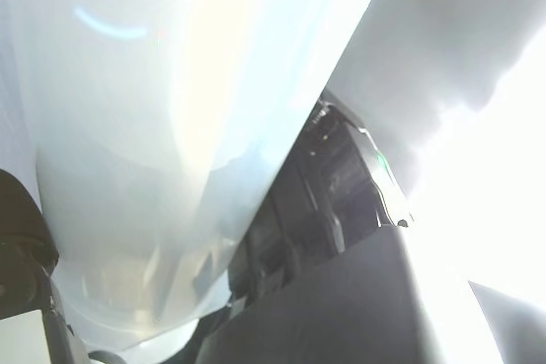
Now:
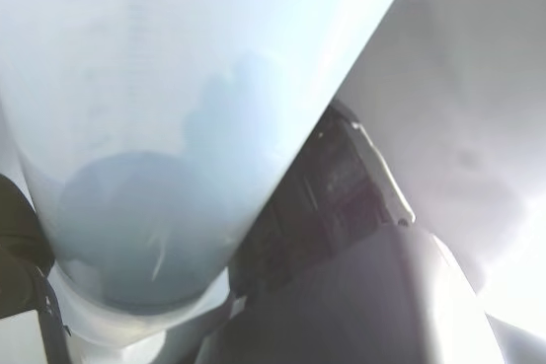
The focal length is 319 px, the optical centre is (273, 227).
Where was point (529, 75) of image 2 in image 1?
[400, 15]
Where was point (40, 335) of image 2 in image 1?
on the gripper
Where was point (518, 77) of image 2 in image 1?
[392, 17]
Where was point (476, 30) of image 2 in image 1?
out of view
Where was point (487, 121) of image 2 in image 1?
[371, 63]
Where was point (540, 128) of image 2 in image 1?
[414, 66]
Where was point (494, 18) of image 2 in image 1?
out of view
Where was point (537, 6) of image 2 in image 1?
out of view
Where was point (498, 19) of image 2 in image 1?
out of view
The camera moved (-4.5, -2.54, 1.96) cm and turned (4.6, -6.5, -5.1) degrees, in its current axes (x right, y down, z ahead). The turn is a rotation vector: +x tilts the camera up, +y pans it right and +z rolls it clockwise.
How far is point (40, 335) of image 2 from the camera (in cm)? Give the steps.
Same point in image 1: it moves with the camera, so can't triangulate
Depth: about 6.2 cm
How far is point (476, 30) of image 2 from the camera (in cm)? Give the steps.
Same point in image 1: out of view, so can't triangulate
Depth: about 24.1 cm
